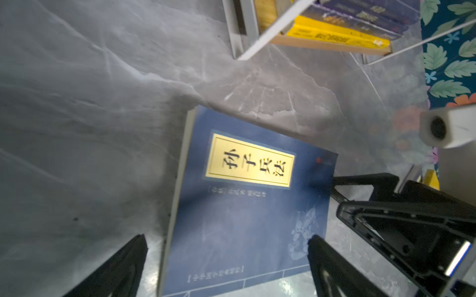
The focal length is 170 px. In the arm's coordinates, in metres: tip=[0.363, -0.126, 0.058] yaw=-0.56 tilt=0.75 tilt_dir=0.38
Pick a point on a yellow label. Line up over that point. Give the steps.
Yellow label: at (242, 161)
Where the gripper would land: (205, 229)
Error right in the picture ≈ 0.028 m
Error up in the picture ≈ 0.047 m
Picture right, in the arm's axes = (cos(yaw), sin(yaw)) = (cos(-0.56), sin(-0.56)) = (0.847, -0.531)
Picture up, in the arm's axes = (-sin(yaw), cos(yaw)) = (0.531, 0.847)
Move = error right * picture right + error up * picture up = 0.028 * (0.847, -0.531) + 0.047 * (0.531, 0.847) = (0.049, 0.025) m
Goal = tip + move = (0.363, -0.126) + (0.049, 0.025) = (0.412, -0.101) m
Length of the move = sqrt(0.049^2 + 0.025^2) = 0.055 m
Lined up before the move (within 0.02 m)? 0.055 >= 0.02, so no
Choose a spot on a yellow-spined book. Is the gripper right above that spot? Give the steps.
Yellow-spined book: at (306, 28)
Where the gripper would land: (205, 229)
Error right in the picture ≈ 0.069 m
Error up in the picture ≈ 0.148 m
Picture right, in the arm's axes = (cos(yaw), sin(yaw)) = (cos(-0.56), sin(-0.56)) = (0.847, -0.531)
Picture up, in the arm's axes = (-sin(yaw), cos(yaw)) = (0.531, 0.847)
Move = error right * picture right + error up * picture up = 0.069 * (0.847, -0.531) + 0.148 * (0.531, 0.847) = (0.137, 0.089) m
Goal = tip + move = (0.363, -0.126) + (0.137, 0.089) = (0.500, -0.037) m
Length of the move = sqrt(0.137^2 + 0.089^2) = 0.163 m
Lined up (within 0.02 m)? 0.163 >= 0.02, so no
